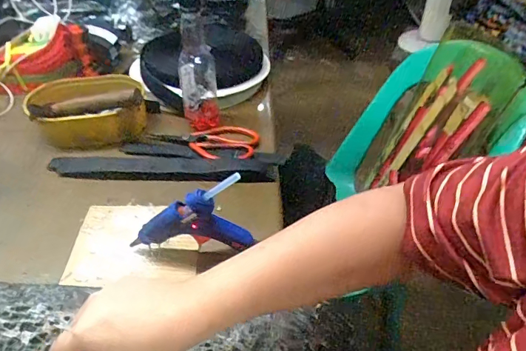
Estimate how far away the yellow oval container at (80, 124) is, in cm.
68.1
